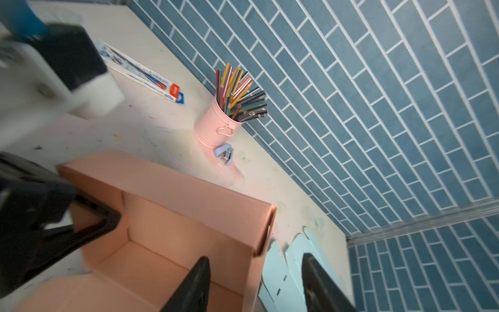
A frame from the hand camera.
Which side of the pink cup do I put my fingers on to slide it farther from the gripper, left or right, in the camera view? right
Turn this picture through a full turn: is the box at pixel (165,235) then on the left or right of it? left
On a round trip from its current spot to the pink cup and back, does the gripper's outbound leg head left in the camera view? yes
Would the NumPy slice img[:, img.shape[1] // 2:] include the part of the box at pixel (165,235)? no
